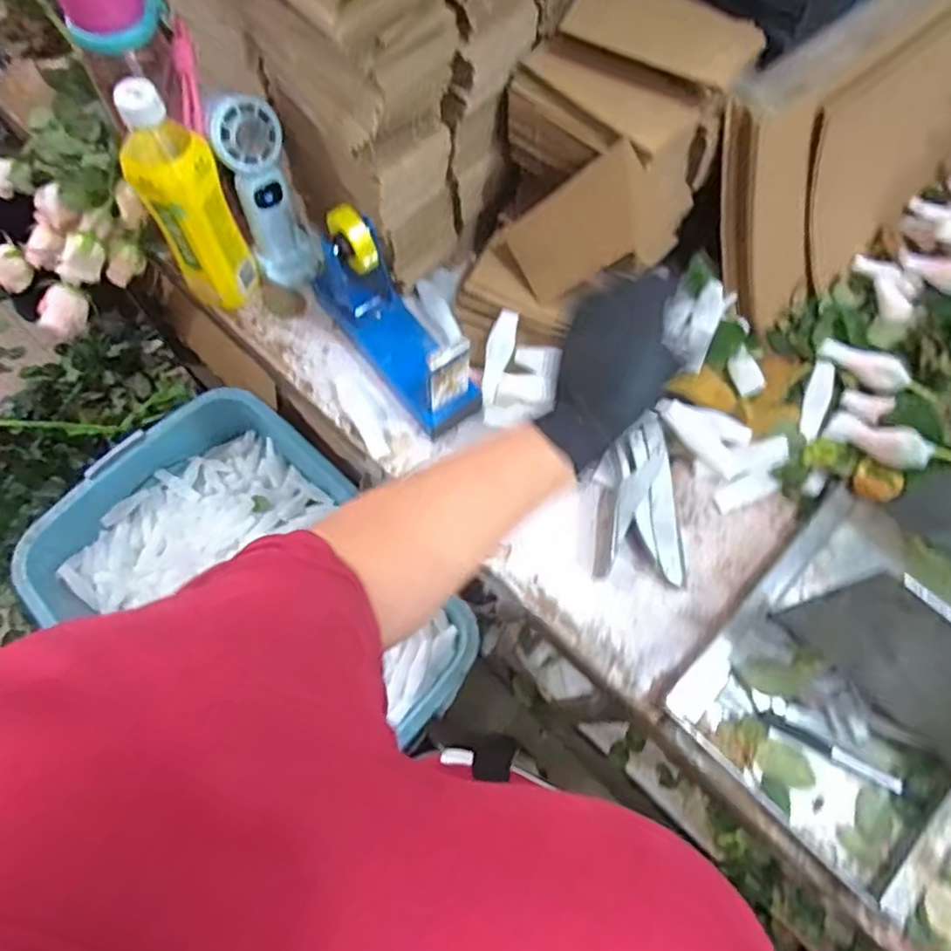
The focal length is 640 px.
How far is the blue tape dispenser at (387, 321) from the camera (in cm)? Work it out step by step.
Endpoints: (328, 211), (462, 420)
Actual span: about 23.5 cm
Span in pixels = sqrt((462 - 328)^2 + (420 - 211)^2) = 248 px
Distance = focal length * actual span / span in pixels = 640 * 23.5 / 248 = 60.6 cm
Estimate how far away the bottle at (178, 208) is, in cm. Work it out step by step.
Endpoints: (119, 81), (247, 298)
Actual span: about 23.0 cm
Span in pixels = sqrt((247 - 119)^2 + (298 - 81)^2) = 252 px
Distance = focal length * actual span / span in pixels = 640 * 23.0 / 252 = 58.4 cm
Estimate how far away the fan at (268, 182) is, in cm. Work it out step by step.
Endpoints: (229, 93), (306, 286)
Actual span: about 20.3 cm
Span in pixels = sqrt((306 - 229)^2 + (286 - 93)^2) = 208 px
Distance = focal length * actual span / span in pixels = 640 * 20.3 / 208 = 62.5 cm
